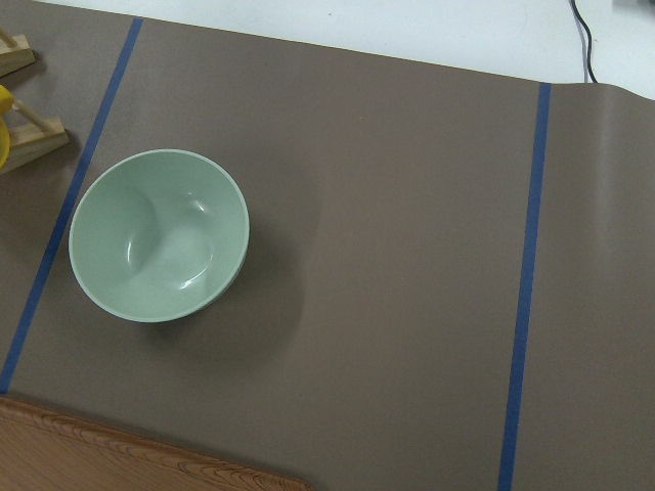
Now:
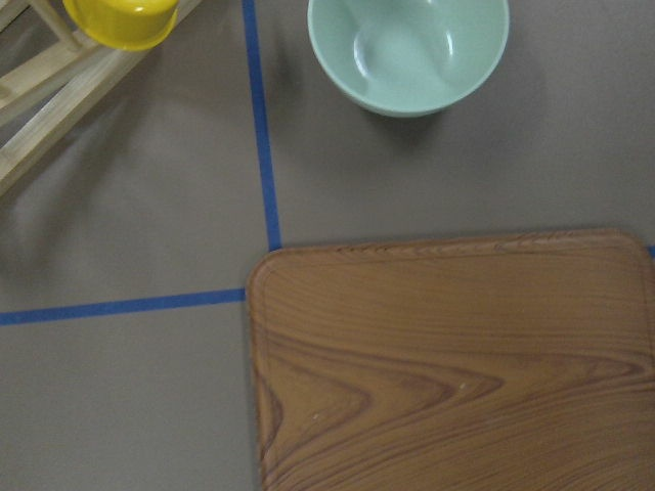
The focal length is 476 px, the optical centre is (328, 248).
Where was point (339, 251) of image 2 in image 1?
[42, 416]
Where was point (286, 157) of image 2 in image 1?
[47, 309]
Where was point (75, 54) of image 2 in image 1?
out of view
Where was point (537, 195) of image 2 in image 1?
[247, 425]
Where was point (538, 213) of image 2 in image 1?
[241, 443]
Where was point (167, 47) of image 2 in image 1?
[2, 183]
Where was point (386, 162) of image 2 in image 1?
[128, 344]
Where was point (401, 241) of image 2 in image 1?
[104, 426]
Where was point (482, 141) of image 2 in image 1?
[220, 354]
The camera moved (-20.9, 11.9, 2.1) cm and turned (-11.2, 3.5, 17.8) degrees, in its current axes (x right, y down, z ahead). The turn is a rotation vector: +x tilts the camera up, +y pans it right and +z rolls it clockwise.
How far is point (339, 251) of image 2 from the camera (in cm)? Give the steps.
Same point in image 1: (42, 416)
Lens distortion: small
Corrected for the turn = (42, 416) rotated by (11.2, -3.5, -17.8) degrees = (72, 402)
Shift in x = 72 - 339 = -267 px
Pixels from centre = 72 - 328 = -256 px
Depth = (focal length * move right - pixels from centre * move ahead) / shift = (476 * (-20.9) - (-256) * 2.1) / (-267) = (-9948.4 - (-537.6)) / (-267) = -9410.8 / (-267) = 35.2 cm
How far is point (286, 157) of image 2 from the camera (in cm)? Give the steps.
Same point in image 1: (47, 309)
Lens distortion: small
Corrected for the turn = (47, 309) rotated by (11.2, -3.5, -17.8) degrees = (33, 306)
Shift in x = 33 - 286 = -253 px
Pixels from centre = 33 - 328 = -295 px
Depth = (focal length * move right - pixels from centre * move ahead) / shift = (476 * (-20.9) - (-295) * 2.1) / (-253) = (-9948.4 - (-619.5)) / (-253) = -9328.9 / (-253) = 36.9 cm
